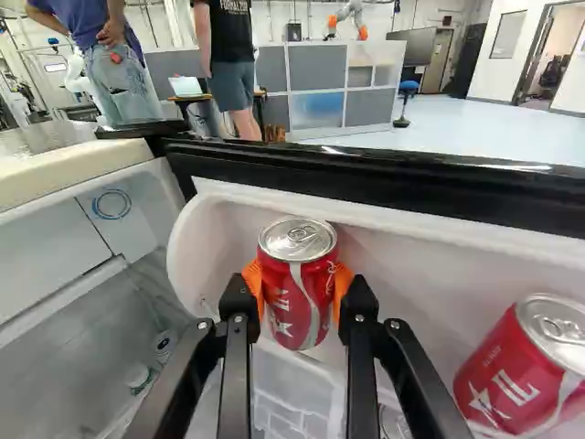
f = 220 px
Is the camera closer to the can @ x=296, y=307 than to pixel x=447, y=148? yes
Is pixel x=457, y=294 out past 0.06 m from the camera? yes
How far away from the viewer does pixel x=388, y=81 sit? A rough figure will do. Its depth is about 3.3 m.
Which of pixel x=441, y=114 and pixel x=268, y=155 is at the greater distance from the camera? Pixel x=441, y=114, it's more distant.
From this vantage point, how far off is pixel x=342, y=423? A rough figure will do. 0.2 m from the camera.
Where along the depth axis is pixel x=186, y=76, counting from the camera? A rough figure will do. About 2.6 m.
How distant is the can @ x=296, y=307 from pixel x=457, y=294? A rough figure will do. I'd say 0.1 m.
